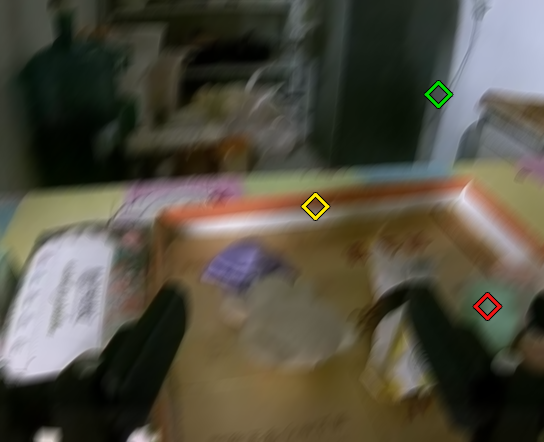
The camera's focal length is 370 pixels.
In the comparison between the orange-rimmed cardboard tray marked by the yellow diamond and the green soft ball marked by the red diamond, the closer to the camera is the green soft ball.
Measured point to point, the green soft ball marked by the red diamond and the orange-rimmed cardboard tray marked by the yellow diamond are 165 mm apart.
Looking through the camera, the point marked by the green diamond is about 1957 mm away.
